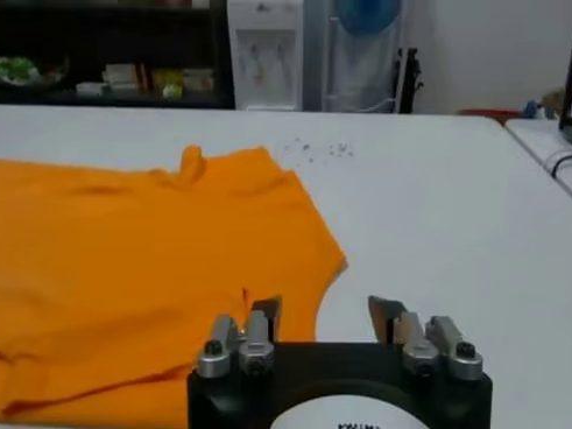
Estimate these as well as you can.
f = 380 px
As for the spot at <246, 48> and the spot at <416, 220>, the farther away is the spot at <246, 48>.
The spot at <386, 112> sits 1.79 m from the camera.
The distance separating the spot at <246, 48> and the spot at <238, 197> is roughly 1.29 m.
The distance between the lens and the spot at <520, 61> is 1.84 m.
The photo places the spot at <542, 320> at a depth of 0.30 m.
